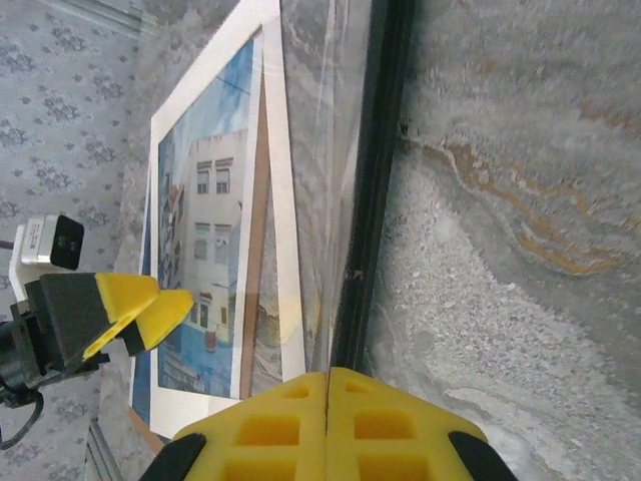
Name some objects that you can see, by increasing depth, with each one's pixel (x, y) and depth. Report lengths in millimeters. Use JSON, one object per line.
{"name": "building photo print", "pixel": [202, 158], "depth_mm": 399}
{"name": "white picture mat", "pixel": [170, 410], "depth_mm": 415}

